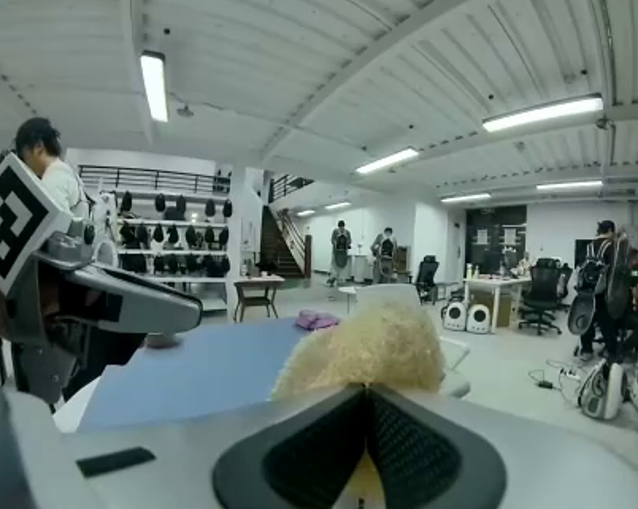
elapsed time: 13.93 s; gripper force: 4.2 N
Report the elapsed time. 13.93 s
The sponge at pixel 364,349 — depth? Roughly is fine. 0.1m
What's the depth to the spot at pixel 281,225? Roughly is fine. 5.2m
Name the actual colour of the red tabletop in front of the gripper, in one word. Blue
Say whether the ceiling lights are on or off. The ceiling lights are switched on.
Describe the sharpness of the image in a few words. Slightly soft and grainy
